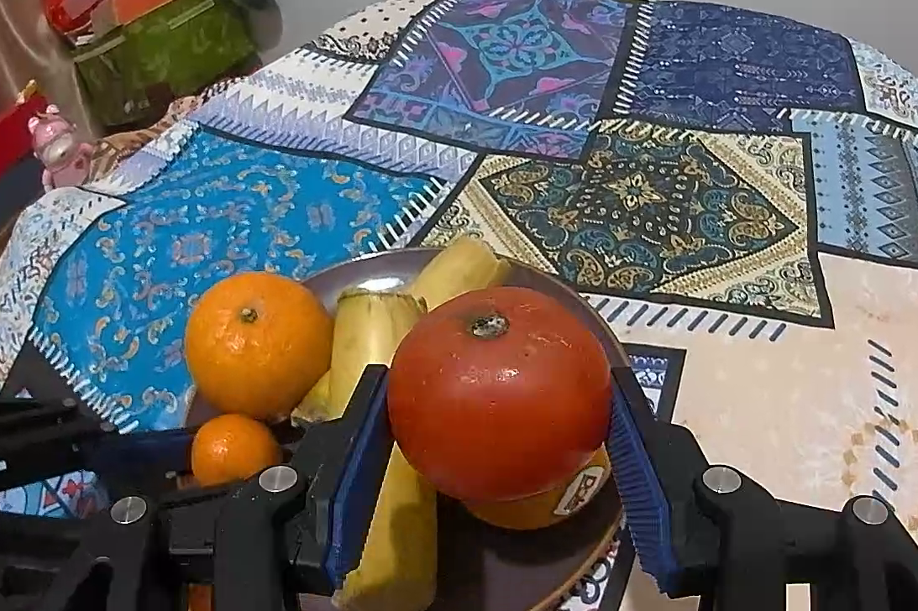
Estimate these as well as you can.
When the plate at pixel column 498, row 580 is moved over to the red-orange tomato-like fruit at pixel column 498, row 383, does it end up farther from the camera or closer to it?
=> closer
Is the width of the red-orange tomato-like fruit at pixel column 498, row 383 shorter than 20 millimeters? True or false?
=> false
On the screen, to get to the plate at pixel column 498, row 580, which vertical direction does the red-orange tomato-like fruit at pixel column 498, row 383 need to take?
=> down
